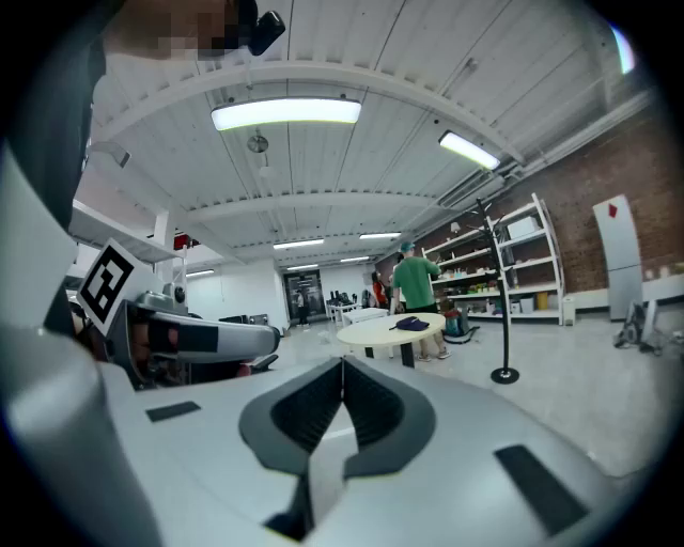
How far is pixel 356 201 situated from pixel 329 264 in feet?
11.68

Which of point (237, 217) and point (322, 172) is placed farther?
point (237, 217)

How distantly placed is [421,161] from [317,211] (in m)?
2.11

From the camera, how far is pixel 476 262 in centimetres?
311.7

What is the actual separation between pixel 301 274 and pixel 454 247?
5046 millimetres

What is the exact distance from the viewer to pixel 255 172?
70.63 inches

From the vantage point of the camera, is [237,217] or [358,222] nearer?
[237,217]

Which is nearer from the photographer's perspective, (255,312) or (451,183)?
(451,183)

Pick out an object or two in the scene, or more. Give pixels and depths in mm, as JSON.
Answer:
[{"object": "cap", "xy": [412, 325], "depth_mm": 1101}]

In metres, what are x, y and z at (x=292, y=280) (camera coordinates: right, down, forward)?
(-1.885, 0.115, 5.868)

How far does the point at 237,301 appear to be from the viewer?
16.007 ft

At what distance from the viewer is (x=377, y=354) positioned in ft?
8.15

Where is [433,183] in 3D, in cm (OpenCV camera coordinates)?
(175.6, -183.1, 263.9)

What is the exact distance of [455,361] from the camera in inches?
65.33

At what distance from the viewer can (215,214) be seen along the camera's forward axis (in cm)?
213.4

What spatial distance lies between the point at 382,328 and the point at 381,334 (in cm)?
20.7

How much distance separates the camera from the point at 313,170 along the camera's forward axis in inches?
80.27

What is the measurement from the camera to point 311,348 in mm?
3520
